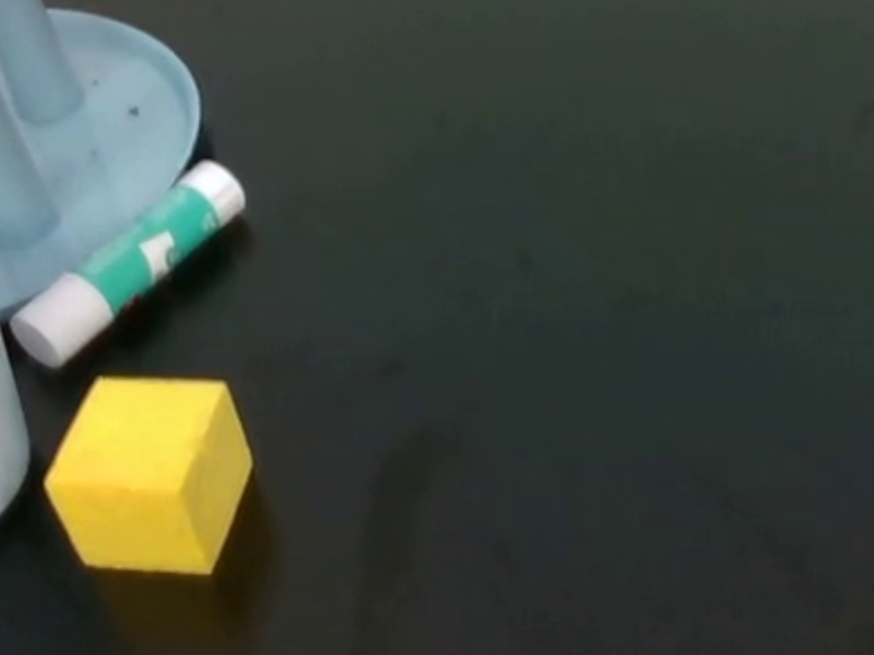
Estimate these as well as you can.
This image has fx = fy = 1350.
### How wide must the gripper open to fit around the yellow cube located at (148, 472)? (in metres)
0.042 m.

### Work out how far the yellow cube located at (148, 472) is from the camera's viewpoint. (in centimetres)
28.8 cm.

